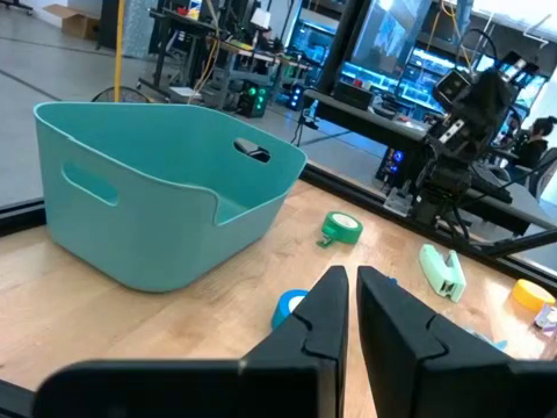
Estimate the distance between the camera and point (67,252).
A. 0.556 m B. 1.351 m C. 0.357 m D. 0.867 m
C.
Depth reading at point (214,344)?
A. 0.306 m B. 0.155 m
A.
Point (252,283) — depth?
A. 1.371 m B. 0.392 m C. 0.734 m D. 0.210 m
B.
i need the depth for point (35,77)
A. 1.472 m B. 3.250 m C. 2.187 m
B.
please estimate depth for point (384,317)
A. 0.042 m B. 0.023 m C. 0.075 m D. 0.013 m
C.
